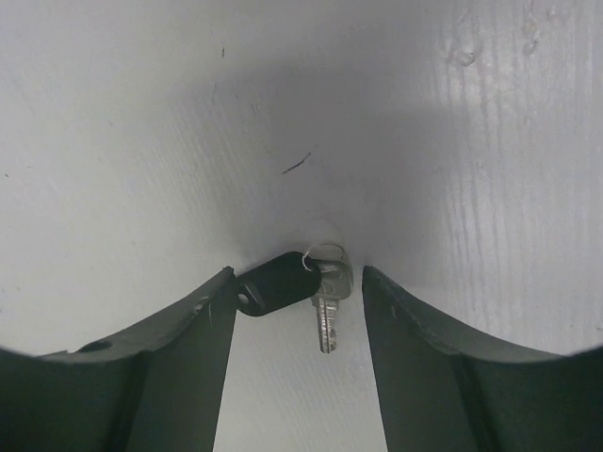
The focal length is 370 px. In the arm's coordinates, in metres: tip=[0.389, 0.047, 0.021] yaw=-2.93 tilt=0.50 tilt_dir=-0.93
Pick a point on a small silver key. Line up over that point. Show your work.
Small silver key: at (337, 280)
Spot straight below the gripper: (301, 269)
Gap right in the image ≈ 0.014 m
Gap up in the image ≈ -0.005 m
Image right, in the arm's axes = (cos(yaw), sin(yaw)) = (cos(-2.93), sin(-2.93)) = (-0.978, -0.210)
Image up, in the arm's axes = (-sin(yaw), cos(yaw)) = (0.210, -0.978)
Move = gap right × image right + gap up × image up = 0.014 × (-0.978, -0.210) + (-0.005) × (0.210, -0.978) = (-0.015, 0.002) m
Goal = tip + move = (0.389, 0.047) + (-0.015, 0.002) = (0.374, 0.049) m
Distance to move = √((-0.015)² + 0.002²) = 0.015 m
Lined up to begin with (within 0.02 m)? 0.015 < 0.02, so yes
